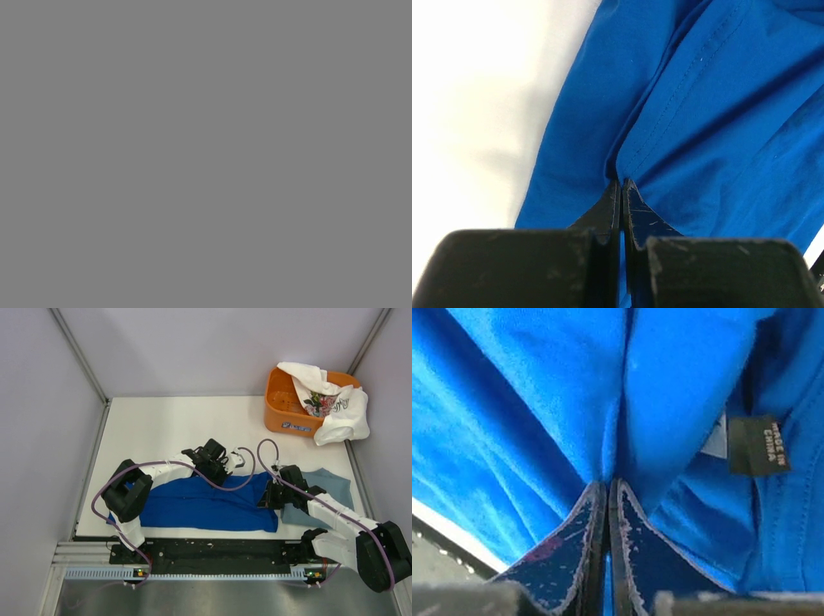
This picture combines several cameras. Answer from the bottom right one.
Q1. Between the spot at column 592, row 574 and the small dark label seen at column 765, row 445, how far is it?
A1. Measured in 3D, the distance from the small dark label seen at column 765, row 445 to the spot at column 592, row 574 is 6.0 cm.

Q2. What's the camera's distance to the spot at column 632, row 396?
A2. Measured from the camera, the spot at column 632, row 396 is 13.3 cm away.

Q3. Looking at this photo, what's the depth of the spot at column 620, row 311?
A3. The distance between the lens and the spot at column 620, row 311 is 12.5 cm.

